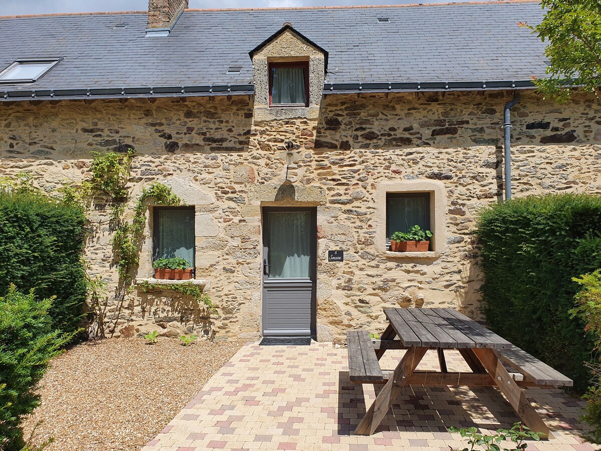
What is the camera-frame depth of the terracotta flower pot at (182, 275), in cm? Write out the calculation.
Opposite edges: (173, 274), (192, 274)
Physical span across the line of sight ≈ 29.1 cm
Apparent span = 192 − 173 = 19 px
Focal length ≈ 380 px
Depth = focal length × physical span ÷ apparent span = 380 × 29.1 ÷ 19 = 582.0 cm
